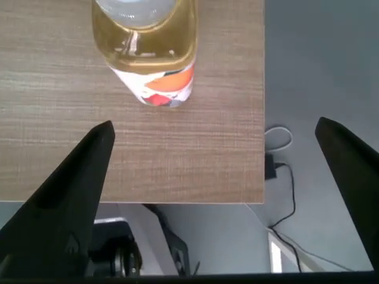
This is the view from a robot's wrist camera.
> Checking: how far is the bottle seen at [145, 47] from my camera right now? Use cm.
From the lens, the bottle seen at [145, 47] is about 14.1 cm away.
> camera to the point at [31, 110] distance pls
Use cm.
Along the camera's viewing axis, the point at [31, 110] is 28.6 cm out.
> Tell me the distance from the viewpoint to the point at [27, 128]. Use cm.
The camera is separated from the point at [27, 128] by 28.4 cm.
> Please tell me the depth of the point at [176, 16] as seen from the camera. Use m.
In camera coordinates, the point at [176, 16] has a depth of 0.132 m.
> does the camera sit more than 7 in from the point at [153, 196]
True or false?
true
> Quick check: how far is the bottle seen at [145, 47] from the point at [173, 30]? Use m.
Between the bottle seen at [145, 47] and the point at [173, 30], the distance is 0.018 m.
